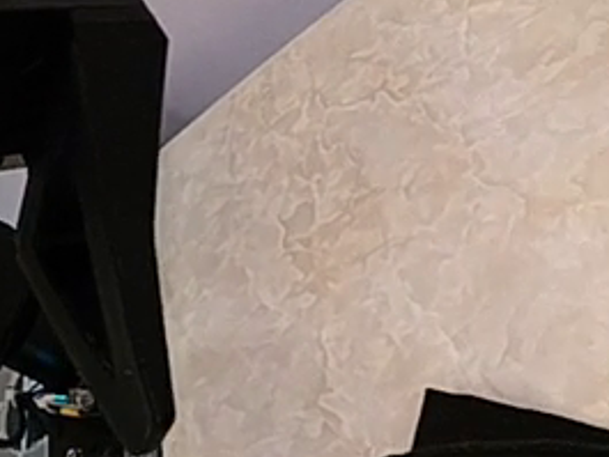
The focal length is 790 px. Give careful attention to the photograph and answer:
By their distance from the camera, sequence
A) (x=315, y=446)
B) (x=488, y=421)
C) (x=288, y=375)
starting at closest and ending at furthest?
1. (x=488, y=421)
2. (x=315, y=446)
3. (x=288, y=375)

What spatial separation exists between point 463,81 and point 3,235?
305mm

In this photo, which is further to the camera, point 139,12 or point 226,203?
point 226,203

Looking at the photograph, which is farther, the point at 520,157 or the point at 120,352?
the point at 520,157

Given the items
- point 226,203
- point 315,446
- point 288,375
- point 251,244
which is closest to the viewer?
point 315,446

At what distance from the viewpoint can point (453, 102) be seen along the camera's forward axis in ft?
1.489

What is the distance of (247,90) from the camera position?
61.1 cm

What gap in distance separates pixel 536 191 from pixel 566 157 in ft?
0.079

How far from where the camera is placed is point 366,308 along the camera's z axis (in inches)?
16.26

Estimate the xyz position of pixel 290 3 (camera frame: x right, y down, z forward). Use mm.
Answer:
(-9, -185, 626)

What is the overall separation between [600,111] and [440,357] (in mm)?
152

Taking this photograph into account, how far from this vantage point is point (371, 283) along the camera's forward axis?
42.0cm

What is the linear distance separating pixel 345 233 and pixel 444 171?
0.068m

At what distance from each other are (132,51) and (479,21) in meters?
0.375

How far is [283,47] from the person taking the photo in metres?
0.610

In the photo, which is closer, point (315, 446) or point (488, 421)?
point (488, 421)

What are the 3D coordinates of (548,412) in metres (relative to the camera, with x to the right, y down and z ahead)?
(0.105, 0.076, 0.317)

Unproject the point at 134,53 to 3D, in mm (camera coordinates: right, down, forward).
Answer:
(-32, -34, 146)

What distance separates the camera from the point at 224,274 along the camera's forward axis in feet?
1.660

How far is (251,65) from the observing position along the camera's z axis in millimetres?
659

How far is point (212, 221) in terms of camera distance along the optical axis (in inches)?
21.42

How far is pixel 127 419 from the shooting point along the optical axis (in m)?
0.137

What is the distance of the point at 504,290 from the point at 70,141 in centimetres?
26.6
